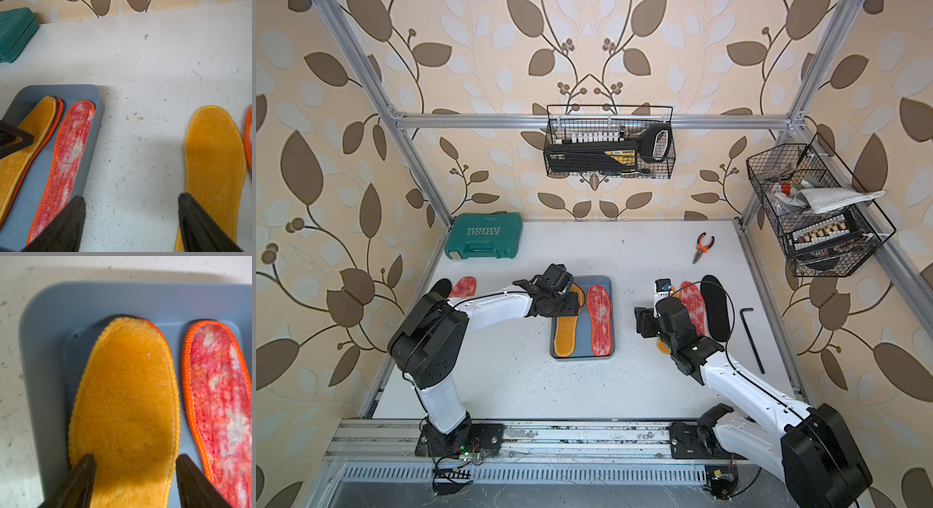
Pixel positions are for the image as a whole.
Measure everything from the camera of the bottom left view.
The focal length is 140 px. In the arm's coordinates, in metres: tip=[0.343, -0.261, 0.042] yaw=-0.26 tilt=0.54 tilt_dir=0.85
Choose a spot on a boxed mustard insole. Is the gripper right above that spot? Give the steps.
Boxed mustard insole: pixel (125, 397)
Going straight down, the gripper lands at: (134, 456)
Error right in the image ≈ -0.005 m
Error up in the image ≈ 0.040 m
Image right, in the arm's axes = (cos(yaw), sin(yaw)) = (cos(-0.26), sin(-0.26)) = (0.966, -0.257)
Image up, in the arm's axes = (-sin(yaw), cos(yaw)) = (0.257, 0.966)
Move = error right × image right + error up × image up = -0.005 × (0.966, -0.257) + 0.040 × (0.257, 0.966) = (0.005, 0.040) m
New position = tip + move = (0.343, -0.261) + (0.005, 0.040) = (0.348, -0.221) m
Distance to move = √(0.005² + 0.040²) = 0.040 m
Lined up (within 0.02 m)? 0.040 ≥ 0.02, so no
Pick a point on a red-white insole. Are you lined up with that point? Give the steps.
Red-white insole: pixel (221, 397)
Going straight down, the gripper lands at: (134, 456)
Error right in the image ≈ 0.079 m
Error up in the image ≈ 0.038 m
Image right, in the arm's axes = (cos(yaw), sin(yaw)) = (cos(-0.26), sin(-0.26)) = (0.966, -0.257)
Image up, in the arm's axes = (-sin(yaw), cos(yaw)) = (0.257, 0.966)
Move = error right × image right + error up × image up = 0.079 × (0.966, -0.257) + 0.038 × (0.257, 0.966) = (0.086, 0.016) m
New position = tip + move = (0.343, -0.261) + (0.086, 0.016) = (0.429, -0.245) m
Distance to move = √(0.086² + 0.016²) = 0.087 m
Lined up (within 0.02 m)? 0.087 ≥ 0.02, so no
